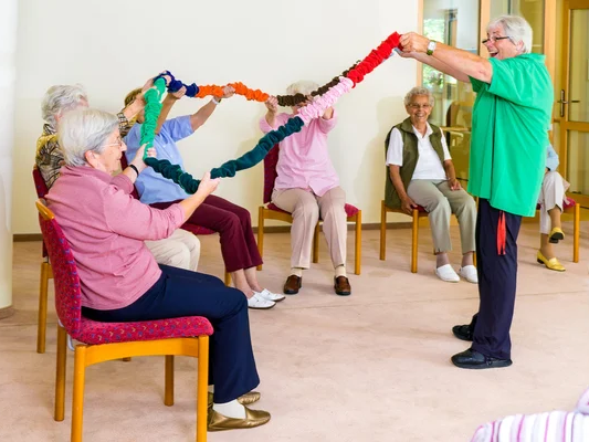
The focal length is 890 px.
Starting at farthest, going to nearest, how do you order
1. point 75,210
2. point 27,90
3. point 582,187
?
point 582,187 → point 27,90 → point 75,210

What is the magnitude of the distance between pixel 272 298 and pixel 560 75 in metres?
4.33

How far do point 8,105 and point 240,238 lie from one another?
1419mm

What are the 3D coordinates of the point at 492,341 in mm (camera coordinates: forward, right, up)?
(4085, 913, -559)

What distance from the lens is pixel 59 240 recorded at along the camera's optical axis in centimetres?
291

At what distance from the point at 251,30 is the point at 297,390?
13.1 feet

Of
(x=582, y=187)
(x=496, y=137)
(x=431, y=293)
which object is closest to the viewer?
(x=496, y=137)

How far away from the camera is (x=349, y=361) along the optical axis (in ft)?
13.6

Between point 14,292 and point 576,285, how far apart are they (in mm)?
3509

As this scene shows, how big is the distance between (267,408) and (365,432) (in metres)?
0.44

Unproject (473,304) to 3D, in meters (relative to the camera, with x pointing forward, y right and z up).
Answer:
(5.23, 1.06, -0.49)

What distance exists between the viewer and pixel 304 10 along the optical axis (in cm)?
715

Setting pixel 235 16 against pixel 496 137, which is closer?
pixel 496 137

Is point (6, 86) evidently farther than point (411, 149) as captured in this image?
No

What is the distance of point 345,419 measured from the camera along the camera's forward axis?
343 cm

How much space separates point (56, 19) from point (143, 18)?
64 centimetres

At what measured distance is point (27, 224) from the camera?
681 cm

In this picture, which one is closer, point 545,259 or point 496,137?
point 496,137

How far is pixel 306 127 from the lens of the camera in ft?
19.1

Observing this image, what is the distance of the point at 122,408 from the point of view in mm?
3525

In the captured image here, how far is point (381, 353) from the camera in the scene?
168 inches

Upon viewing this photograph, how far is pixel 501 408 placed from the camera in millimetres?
3583

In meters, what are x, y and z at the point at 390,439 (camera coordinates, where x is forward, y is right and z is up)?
(3.25, 0.35, -0.80)
